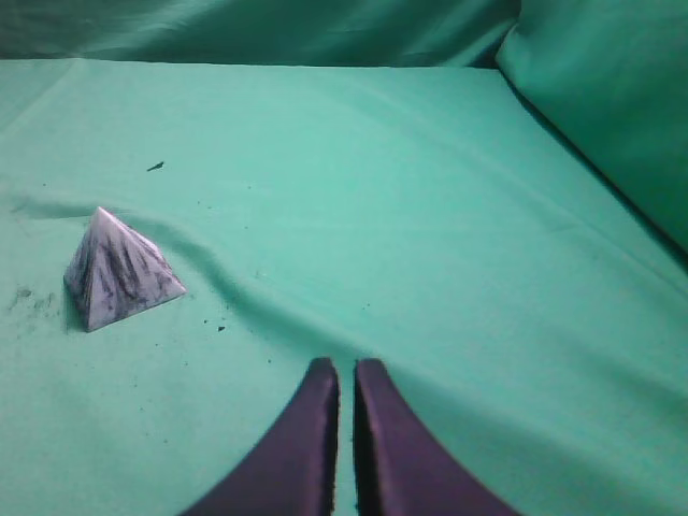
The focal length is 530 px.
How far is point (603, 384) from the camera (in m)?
0.283
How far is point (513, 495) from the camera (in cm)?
23.6
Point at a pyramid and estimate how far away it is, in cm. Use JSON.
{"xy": [116, 274], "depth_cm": 31.8}
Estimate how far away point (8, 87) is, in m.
0.584
